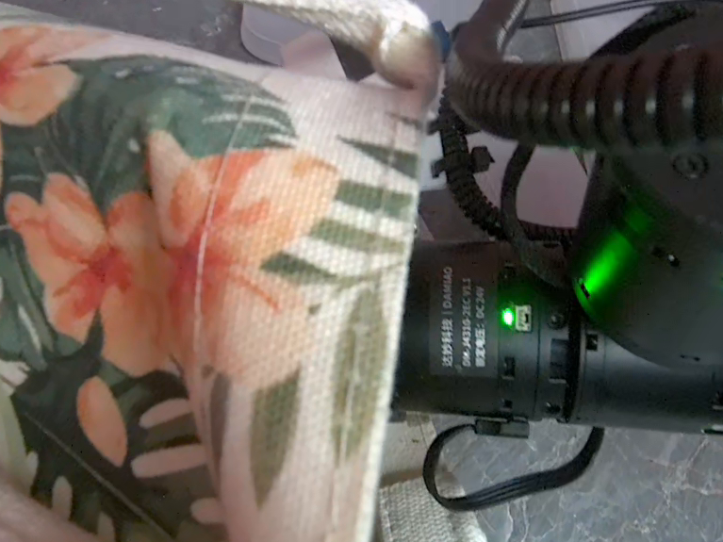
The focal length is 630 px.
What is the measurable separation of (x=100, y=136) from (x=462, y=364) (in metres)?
0.116

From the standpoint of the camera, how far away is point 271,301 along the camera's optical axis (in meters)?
0.089

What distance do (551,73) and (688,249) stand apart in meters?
0.052

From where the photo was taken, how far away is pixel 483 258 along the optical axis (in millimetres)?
195

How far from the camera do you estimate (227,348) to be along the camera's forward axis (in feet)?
0.293

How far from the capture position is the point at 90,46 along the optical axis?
5.27 inches

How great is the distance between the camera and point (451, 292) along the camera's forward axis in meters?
0.190

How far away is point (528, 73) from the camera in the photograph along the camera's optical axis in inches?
4.02

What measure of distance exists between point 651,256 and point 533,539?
23.9 cm

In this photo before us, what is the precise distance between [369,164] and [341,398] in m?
0.034

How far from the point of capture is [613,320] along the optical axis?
15.8 centimetres

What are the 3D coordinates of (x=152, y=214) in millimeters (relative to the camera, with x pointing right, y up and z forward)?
(-37, 9, 109)

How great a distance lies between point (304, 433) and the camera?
0.080 metres

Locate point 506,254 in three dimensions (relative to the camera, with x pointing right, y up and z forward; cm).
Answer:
(4.2, 0.4, 19.2)

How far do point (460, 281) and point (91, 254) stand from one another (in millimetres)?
108

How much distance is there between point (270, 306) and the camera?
0.291 ft

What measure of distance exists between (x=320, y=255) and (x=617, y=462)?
1.077ft

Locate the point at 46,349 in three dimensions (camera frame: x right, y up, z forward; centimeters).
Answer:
(-6.8, -1.6, 13.0)
